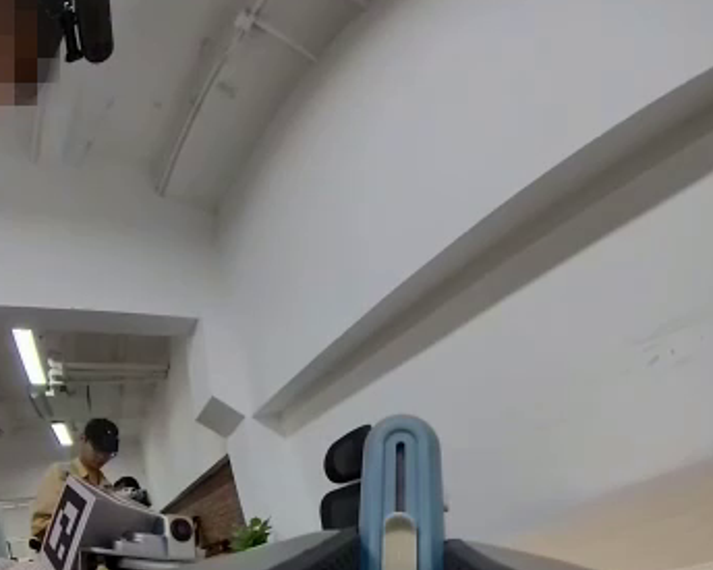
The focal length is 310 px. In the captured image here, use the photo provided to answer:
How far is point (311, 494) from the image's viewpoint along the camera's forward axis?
128.0 cm

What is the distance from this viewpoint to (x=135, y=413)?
12.917ft

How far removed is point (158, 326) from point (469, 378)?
1.698 metres

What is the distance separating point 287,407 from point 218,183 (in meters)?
1.560

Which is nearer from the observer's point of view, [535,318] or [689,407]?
[689,407]

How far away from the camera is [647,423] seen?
1.600 feet

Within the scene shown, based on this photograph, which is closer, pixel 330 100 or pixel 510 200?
pixel 510 200

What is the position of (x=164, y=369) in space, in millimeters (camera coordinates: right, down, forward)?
(-2107, 816, 3126)

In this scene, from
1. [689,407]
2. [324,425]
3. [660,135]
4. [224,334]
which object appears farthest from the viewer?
[224,334]

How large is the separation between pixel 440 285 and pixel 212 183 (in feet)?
5.987

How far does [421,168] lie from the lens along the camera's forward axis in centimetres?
95.7

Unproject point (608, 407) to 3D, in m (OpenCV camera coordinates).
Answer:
(0.608, 0.267, 0.567)

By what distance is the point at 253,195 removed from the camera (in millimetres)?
1839

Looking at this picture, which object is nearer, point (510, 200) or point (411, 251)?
point (510, 200)

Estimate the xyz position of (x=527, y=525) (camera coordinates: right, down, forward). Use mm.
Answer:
(465, 646, 608)

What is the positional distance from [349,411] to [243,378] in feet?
2.255

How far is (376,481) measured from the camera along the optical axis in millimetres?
95

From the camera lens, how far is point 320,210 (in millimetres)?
1304

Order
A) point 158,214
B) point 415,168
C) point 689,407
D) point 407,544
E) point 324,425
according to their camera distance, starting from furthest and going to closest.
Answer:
point 158,214 > point 324,425 > point 415,168 > point 689,407 > point 407,544

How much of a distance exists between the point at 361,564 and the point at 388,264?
91.6 cm

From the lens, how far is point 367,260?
1.047 m

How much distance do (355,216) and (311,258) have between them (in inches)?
10.37

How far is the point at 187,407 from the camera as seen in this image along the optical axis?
2456 mm
